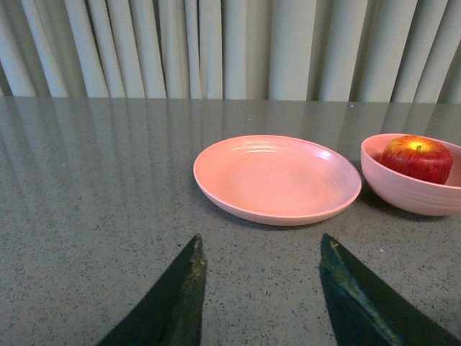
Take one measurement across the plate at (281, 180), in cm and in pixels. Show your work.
Actual span ≈ 18.4 cm
Edges: (193, 170), (359, 190)
Span in the image = √((359 − 193)² + (190 − 170)²) = 167 px
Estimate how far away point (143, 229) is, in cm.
28.4
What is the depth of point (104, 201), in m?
0.324
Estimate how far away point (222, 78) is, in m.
0.699
